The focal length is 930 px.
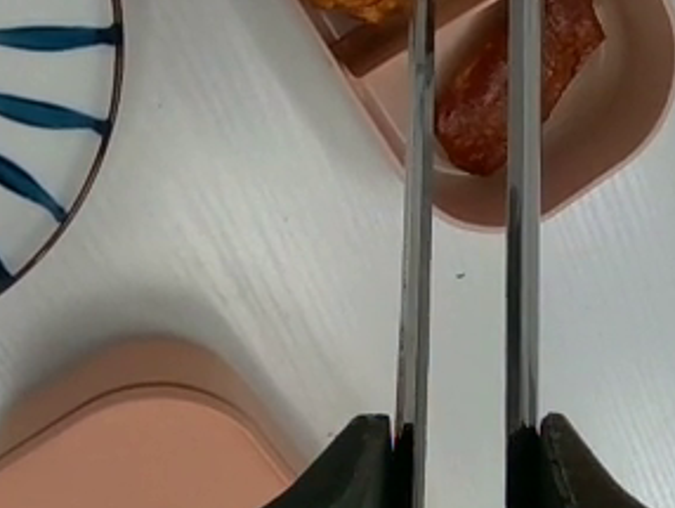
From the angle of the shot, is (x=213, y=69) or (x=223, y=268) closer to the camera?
(x=213, y=69)

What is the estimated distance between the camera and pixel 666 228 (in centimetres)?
36.0

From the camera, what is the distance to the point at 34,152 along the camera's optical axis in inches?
11.82

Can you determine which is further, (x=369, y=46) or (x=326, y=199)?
(x=326, y=199)

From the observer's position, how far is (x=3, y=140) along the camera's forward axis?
0.979ft

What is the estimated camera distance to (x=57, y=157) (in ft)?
0.987

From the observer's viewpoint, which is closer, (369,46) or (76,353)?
(369,46)

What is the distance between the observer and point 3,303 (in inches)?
12.70

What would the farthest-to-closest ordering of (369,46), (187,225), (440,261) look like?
(440,261)
(187,225)
(369,46)

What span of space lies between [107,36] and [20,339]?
108 millimetres

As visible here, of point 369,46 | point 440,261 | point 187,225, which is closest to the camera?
point 369,46

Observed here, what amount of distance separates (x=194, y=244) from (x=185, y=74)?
0.189ft

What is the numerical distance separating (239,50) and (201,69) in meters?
0.014

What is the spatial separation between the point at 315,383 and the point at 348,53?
126mm

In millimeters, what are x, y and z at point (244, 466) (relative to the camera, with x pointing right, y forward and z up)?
(-30, 303, -70)

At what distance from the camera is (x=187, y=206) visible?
32.3 centimetres

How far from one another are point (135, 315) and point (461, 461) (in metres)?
0.145

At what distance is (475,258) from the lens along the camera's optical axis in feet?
1.146

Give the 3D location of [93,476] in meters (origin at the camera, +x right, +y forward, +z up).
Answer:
(-0.076, 0.295, -0.070)

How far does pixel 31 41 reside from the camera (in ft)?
0.953

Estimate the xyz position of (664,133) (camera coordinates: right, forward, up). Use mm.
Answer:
(126, 346, 47)

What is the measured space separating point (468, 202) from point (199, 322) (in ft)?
0.346

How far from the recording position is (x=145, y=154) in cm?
31.5
